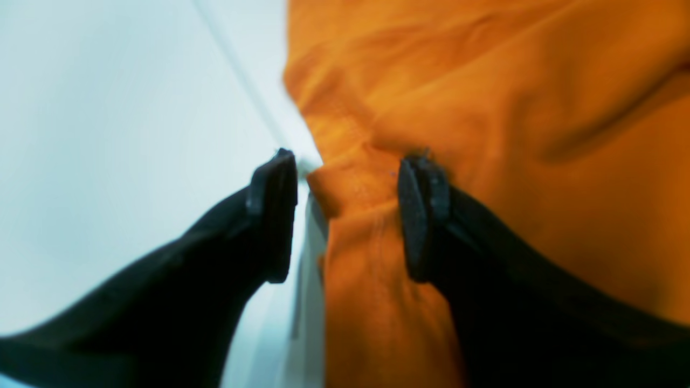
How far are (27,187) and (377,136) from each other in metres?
0.231

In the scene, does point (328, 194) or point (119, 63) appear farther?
point (119, 63)

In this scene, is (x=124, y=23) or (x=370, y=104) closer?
(x=370, y=104)

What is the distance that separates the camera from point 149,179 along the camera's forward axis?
0.529ft

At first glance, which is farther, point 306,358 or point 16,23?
point 16,23

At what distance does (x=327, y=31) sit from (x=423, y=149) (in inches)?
3.02

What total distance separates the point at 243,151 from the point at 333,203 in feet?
0.186

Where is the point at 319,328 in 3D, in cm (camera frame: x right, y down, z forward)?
(-1.3, 5.7, 12.7)

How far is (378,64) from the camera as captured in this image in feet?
0.440

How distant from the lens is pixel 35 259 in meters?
0.175

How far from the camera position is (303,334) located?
0.128 metres

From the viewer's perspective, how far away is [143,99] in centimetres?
17.1

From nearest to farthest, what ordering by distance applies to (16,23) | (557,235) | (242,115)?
(557,235)
(242,115)
(16,23)

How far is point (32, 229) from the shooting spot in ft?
0.590

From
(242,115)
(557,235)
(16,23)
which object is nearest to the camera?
(557,235)

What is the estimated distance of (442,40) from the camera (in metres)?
0.132

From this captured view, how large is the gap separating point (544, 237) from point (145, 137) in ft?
0.673

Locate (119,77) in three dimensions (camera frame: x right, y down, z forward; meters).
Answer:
(-0.143, -0.074, 0.179)

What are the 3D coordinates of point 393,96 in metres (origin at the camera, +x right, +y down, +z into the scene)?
(0.019, -0.045, 0.130)

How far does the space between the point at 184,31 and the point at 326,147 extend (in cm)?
12.0

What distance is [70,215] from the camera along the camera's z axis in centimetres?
17.3

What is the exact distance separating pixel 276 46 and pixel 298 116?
0.043 metres

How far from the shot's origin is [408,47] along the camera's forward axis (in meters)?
0.134
